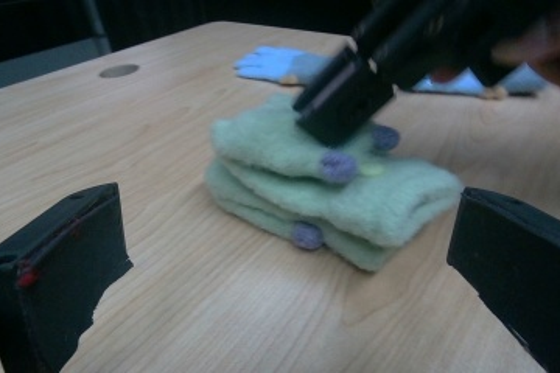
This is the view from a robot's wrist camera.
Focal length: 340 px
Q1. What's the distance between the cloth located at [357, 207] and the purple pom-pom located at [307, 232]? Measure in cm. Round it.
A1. 3

